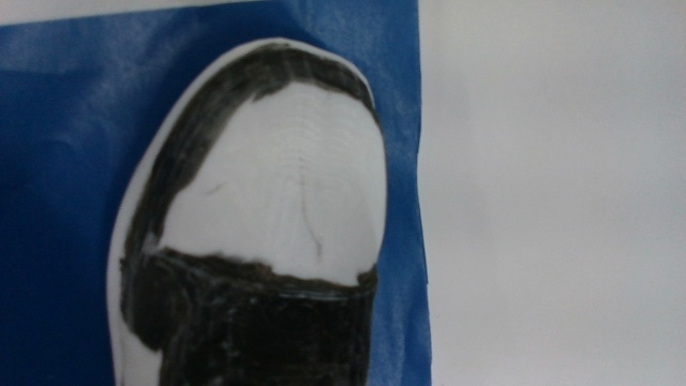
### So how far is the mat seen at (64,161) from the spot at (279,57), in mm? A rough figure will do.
47

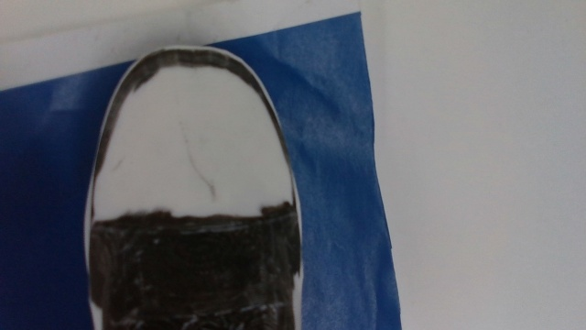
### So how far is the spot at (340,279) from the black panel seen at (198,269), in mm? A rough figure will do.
68

